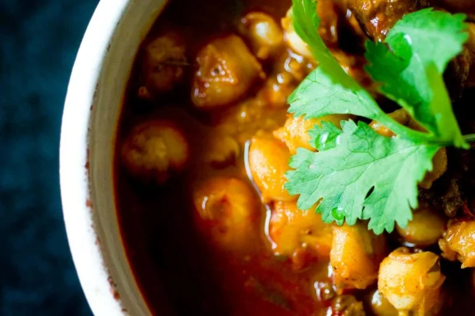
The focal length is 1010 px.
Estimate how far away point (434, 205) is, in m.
0.193
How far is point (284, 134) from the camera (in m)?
0.198
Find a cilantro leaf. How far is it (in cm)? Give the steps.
Position in the image: (362, 177)
Edge pixels: (286, 183), (431, 168)
Size in the image = √((431 − 286)² + (183 − 168)²) = 146 px
Physical size ≈ 2.6 cm
Distance = focal length × physical size ÷ size in the image = 1010 × 2.6 ÷ 146 = 18.0 cm
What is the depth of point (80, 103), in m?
0.185
